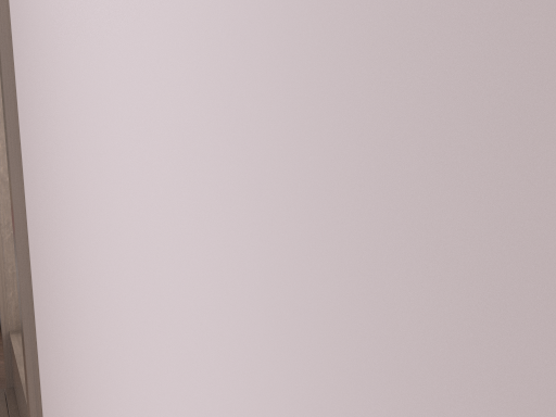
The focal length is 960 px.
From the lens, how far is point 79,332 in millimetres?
1303

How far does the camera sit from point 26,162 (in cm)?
206

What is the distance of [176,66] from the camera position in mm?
596

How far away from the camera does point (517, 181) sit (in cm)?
25

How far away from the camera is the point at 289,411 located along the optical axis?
1.48 feet

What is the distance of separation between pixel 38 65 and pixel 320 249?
4.16 feet

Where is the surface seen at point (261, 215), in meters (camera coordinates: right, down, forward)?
(-0.01, 0.00, 0.46)

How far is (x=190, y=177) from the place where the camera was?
1.94 ft

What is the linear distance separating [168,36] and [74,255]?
2.37ft

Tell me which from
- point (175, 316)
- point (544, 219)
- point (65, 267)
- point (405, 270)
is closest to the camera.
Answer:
point (544, 219)

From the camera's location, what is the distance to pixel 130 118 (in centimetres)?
77

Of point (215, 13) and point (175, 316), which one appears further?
point (175, 316)

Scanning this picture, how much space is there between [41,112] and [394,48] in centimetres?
135

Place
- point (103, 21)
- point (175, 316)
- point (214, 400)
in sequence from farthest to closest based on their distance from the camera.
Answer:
1. point (103, 21)
2. point (175, 316)
3. point (214, 400)

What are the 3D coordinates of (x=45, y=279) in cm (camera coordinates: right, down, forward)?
(-45, 14, 183)

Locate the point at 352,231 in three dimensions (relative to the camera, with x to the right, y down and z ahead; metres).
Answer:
(0.03, 0.01, 0.35)

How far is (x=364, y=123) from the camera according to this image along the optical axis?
1.09ft

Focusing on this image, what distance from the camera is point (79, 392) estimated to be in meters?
1.38

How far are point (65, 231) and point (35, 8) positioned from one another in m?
0.40

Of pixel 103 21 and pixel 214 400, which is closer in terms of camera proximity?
pixel 214 400

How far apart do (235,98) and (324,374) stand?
0.50 feet

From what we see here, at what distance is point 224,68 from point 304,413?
18 cm

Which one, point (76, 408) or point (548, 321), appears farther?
point (76, 408)
